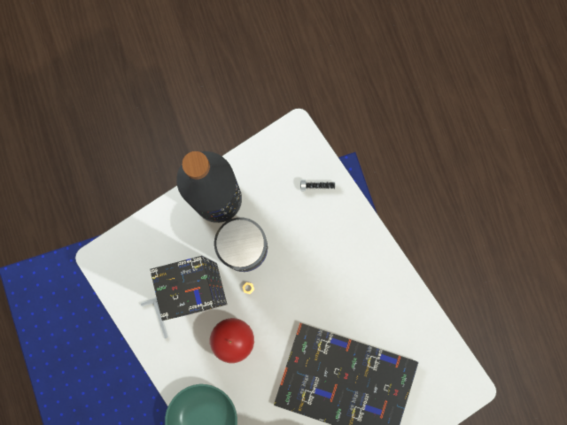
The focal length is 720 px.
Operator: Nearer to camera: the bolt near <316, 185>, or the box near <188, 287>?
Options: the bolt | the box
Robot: the box
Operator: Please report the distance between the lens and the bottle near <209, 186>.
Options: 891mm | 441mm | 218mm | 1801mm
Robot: 891mm
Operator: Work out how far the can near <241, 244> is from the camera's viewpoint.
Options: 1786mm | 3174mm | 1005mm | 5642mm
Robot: 1005mm
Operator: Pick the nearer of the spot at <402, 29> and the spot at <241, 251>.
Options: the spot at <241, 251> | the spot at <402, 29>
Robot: the spot at <241, 251>
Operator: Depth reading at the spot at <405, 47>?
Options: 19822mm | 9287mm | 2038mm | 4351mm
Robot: 2038mm
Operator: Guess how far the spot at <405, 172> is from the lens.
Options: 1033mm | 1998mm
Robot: 1998mm
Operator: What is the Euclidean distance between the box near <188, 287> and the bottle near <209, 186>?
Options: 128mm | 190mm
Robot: 128mm
